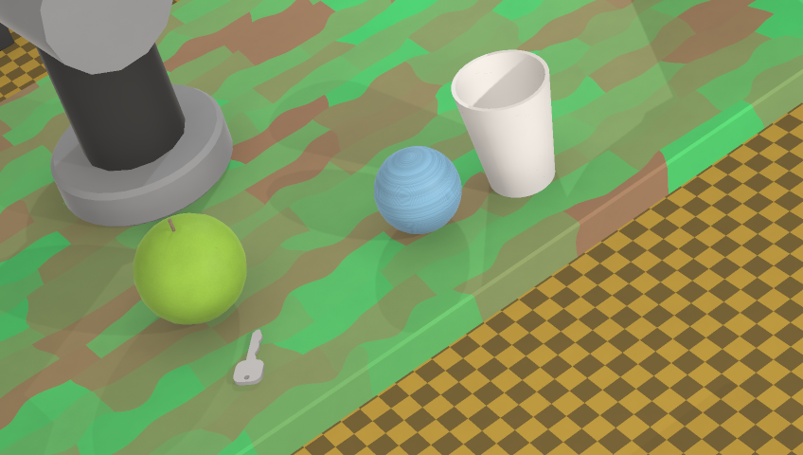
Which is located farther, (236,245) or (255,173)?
(255,173)

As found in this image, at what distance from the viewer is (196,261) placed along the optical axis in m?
1.15

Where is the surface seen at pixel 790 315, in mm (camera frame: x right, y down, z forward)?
(540, 122, 2303)

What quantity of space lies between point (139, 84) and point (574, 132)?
1.089 ft

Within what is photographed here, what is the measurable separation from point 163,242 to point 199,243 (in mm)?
26

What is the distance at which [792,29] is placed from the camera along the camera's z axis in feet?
4.25

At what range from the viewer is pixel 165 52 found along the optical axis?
1.48 m

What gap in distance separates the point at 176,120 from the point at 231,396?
0.27 metres

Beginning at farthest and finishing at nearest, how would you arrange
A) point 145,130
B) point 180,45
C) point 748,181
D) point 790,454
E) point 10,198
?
1. point 748,181
2. point 790,454
3. point 180,45
4. point 10,198
5. point 145,130

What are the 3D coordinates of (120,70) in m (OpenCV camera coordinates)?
(-0.210, -0.117, 1.241)

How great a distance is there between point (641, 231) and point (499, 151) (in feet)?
4.42

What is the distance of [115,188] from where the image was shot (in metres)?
1.28

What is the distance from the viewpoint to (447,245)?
3.927ft

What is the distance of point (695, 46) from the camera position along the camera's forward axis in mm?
1306

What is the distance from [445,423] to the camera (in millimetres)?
2298

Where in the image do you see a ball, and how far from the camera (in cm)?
(418, 190), 116.9 cm

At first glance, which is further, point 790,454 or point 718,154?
point 790,454

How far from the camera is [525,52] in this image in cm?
119.7
